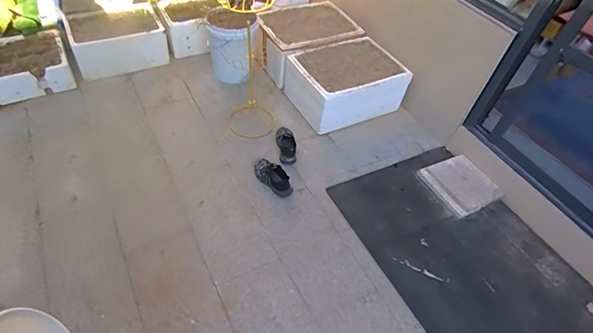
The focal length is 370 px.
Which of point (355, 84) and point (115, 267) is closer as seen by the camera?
point (115, 267)

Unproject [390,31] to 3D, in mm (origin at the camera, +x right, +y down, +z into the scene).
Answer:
(563, -816, 2308)

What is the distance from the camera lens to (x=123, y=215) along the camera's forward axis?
5.444 feet

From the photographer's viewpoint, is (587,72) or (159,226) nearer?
(159,226)

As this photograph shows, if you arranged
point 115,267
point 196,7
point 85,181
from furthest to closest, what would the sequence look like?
point 196,7 > point 85,181 > point 115,267

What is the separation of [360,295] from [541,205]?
104.5 cm

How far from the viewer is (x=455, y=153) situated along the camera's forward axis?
2.135 meters

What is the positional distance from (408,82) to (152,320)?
6.054ft

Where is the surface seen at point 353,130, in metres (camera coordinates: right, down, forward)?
(0.328, -0.208, 2.203)

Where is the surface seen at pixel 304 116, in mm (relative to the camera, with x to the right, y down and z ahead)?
(43, -298, 2252)

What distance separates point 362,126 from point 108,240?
148.8 centimetres

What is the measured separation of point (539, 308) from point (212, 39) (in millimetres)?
2126

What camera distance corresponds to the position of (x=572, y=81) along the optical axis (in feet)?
7.886

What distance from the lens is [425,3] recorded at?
84.29 inches

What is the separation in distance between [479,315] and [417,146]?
0.938m

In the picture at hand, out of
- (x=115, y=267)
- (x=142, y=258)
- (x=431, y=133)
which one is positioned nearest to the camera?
(x=115, y=267)

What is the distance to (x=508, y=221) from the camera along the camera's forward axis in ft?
6.161

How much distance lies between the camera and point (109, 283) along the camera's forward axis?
135.1cm

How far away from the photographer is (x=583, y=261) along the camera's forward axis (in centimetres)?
172.9

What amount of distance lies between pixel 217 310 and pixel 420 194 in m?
1.132

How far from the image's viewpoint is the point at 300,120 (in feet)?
7.311

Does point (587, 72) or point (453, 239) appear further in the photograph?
point (587, 72)

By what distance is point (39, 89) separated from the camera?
2.018 metres
